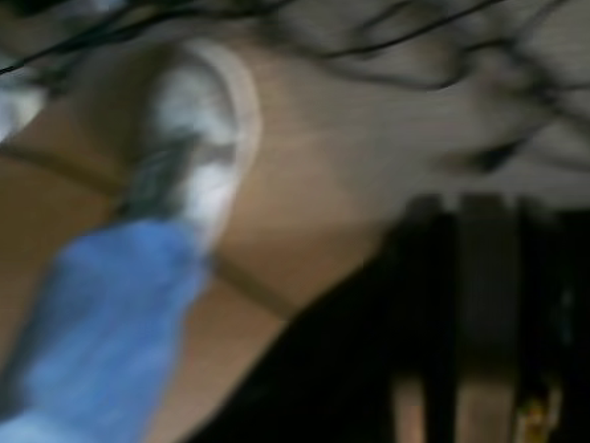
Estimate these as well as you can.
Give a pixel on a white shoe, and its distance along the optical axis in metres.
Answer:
(x=196, y=142), 0.816m
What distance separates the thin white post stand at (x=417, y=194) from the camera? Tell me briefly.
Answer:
I can't find the thin white post stand in this picture.
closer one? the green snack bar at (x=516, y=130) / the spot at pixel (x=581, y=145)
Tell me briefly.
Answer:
I can't see the green snack bar here.
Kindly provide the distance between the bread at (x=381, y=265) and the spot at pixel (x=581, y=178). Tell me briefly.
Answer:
I don't see any bread in this image.
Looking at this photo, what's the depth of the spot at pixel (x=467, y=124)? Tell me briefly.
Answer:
It's about 0.746m away.
